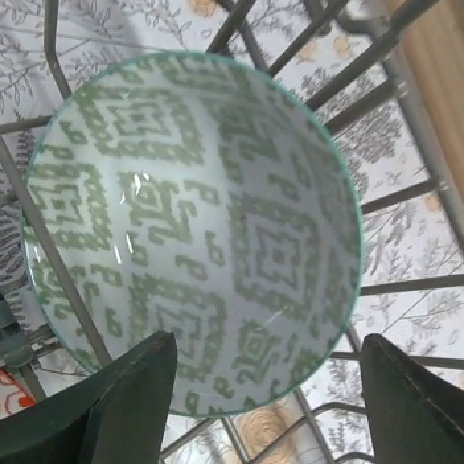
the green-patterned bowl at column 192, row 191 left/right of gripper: left
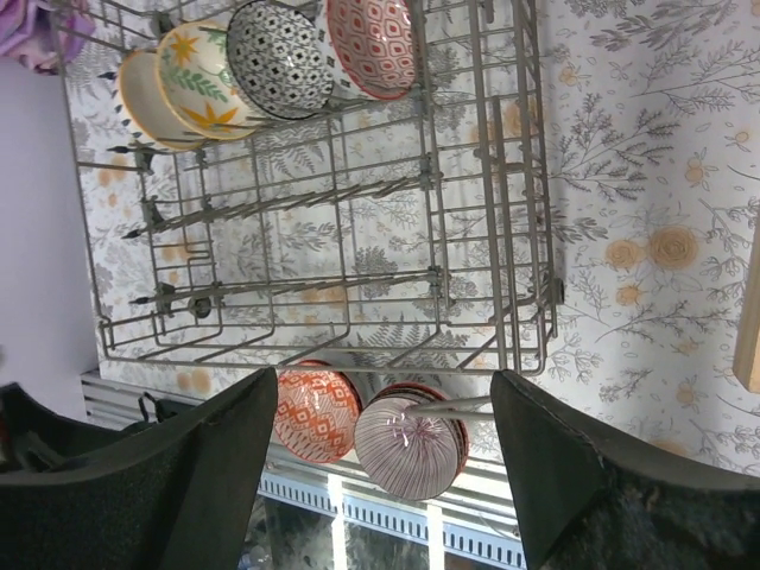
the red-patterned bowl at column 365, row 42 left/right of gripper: left
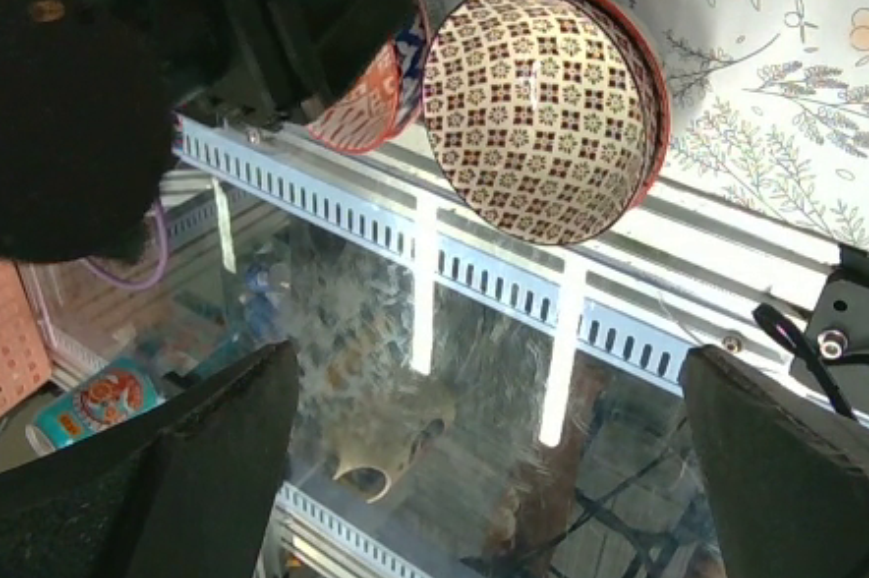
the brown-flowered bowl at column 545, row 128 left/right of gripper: right
